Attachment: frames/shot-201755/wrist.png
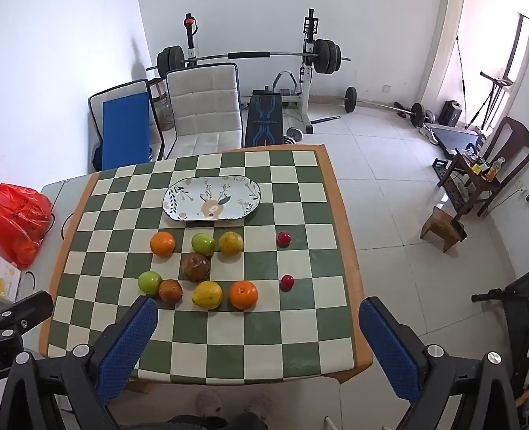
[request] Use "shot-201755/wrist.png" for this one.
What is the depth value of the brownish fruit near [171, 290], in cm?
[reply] 50.2 cm
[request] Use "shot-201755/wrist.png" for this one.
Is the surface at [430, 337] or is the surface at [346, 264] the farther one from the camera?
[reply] the surface at [430, 337]
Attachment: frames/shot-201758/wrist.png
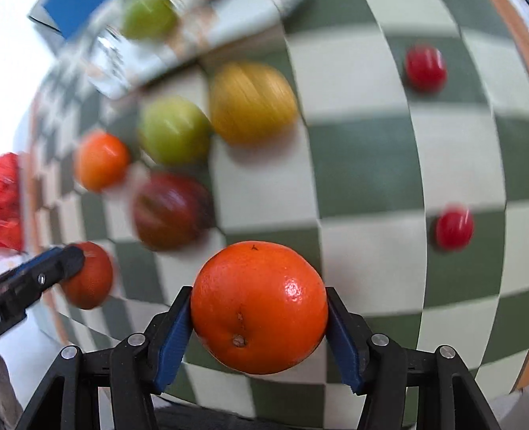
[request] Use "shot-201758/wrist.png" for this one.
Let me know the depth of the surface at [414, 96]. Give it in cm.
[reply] 14.1 cm
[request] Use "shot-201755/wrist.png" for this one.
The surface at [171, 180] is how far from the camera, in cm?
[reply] 74.9 cm
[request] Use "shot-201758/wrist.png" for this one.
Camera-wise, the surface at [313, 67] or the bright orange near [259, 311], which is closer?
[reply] the bright orange near [259, 311]
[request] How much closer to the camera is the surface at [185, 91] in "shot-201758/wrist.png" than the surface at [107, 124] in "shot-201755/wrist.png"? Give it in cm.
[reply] 94.8 cm
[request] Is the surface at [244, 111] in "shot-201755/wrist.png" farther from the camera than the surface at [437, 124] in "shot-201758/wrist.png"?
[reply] yes
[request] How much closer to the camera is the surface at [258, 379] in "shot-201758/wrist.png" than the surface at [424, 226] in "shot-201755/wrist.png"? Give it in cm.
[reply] 126.5 cm
